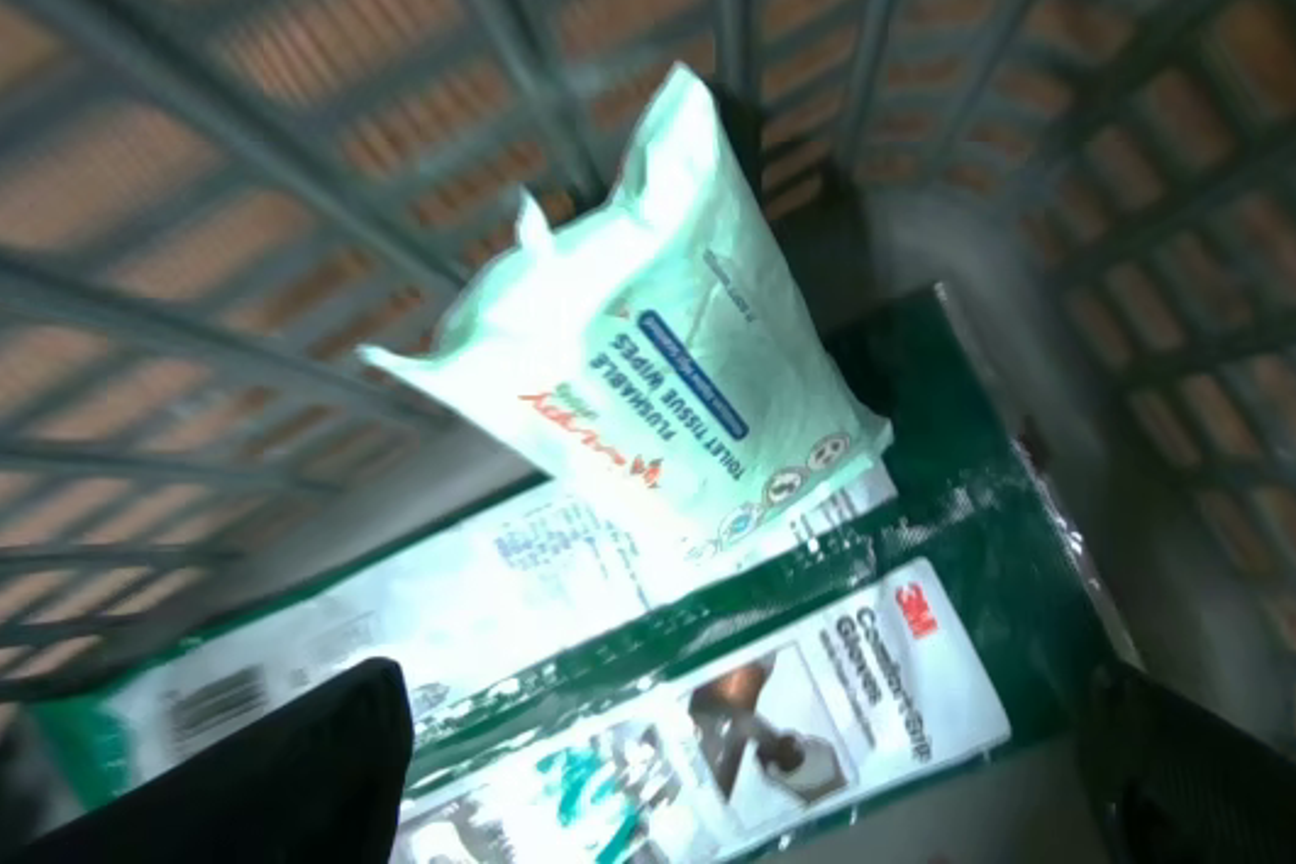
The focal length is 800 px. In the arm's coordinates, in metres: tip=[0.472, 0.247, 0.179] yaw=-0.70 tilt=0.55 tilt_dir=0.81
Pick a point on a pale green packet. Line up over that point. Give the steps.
Pale green packet: pixel (630, 360)
Where the gripper would land: (714, 583)
Gap right in the image ≈ -0.019 m
Gap up in the image ≈ 0.053 m
Image right, in the arm's axes = (cos(yaw), sin(yaw)) = (cos(-0.70), sin(-0.70)) = (0.765, -0.644)
Image up, in the arm's axes = (-sin(yaw), cos(yaw)) = (0.644, 0.765)
Move = gap right × image right + gap up × image up = -0.019 × (0.765, -0.644) + 0.053 × (0.644, 0.765) = (0.020, 0.053) m
New position = tip + move = (0.472, 0.247) + (0.020, 0.053) = (0.492, 0.300) m
Distance to move = √(0.020² + 0.053²) = 0.057 m
Lined up before moving (within 0.02 m)? 0.057 ≥ 0.02, so no
